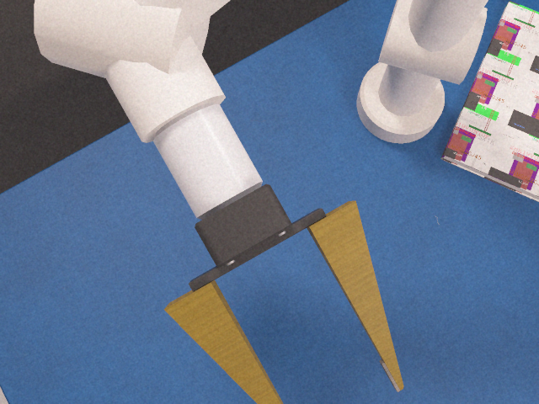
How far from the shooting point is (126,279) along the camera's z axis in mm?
720

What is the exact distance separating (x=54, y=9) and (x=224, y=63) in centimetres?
94.1

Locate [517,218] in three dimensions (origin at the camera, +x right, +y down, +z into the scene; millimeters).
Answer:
(287, 19, 748)

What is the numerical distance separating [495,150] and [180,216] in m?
0.375

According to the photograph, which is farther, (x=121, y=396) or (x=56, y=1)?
(x=121, y=396)

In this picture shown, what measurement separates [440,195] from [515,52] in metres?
0.209

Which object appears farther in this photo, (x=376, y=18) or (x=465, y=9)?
(x=376, y=18)

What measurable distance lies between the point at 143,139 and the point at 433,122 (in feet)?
1.474

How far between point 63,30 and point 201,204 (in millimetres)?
126

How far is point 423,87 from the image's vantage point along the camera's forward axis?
67.5 cm

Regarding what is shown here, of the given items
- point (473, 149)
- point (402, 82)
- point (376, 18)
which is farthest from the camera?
point (376, 18)

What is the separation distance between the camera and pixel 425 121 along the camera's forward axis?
74.3cm

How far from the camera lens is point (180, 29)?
0.365 meters

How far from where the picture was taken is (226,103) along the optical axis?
2.573ft

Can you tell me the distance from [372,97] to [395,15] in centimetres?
16.2

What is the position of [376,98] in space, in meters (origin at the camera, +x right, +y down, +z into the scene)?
(0.125, -0.121, 0.751)

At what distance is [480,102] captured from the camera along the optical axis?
30.50 inches

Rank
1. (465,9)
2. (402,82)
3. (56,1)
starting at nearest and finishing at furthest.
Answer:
1. (56,1)
2. (465,9)
3. (402,82)

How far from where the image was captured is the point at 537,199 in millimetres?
753

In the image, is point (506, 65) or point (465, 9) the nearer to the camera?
point (465, 9)

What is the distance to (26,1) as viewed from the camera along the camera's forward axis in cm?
83.6

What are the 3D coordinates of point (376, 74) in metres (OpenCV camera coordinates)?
(0.126, -0.150, 0.760)

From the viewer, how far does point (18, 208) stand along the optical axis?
2.434 ft
